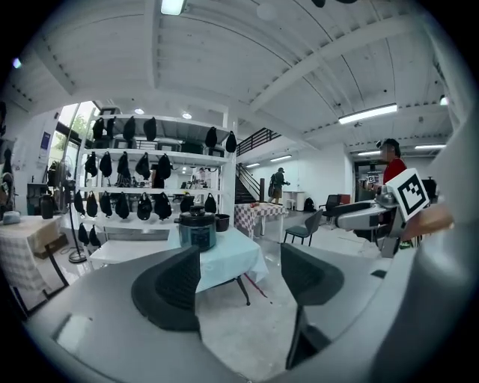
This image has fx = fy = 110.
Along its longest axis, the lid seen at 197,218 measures 22.1 centimetres.
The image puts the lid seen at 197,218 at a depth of 63.9 centimetres.
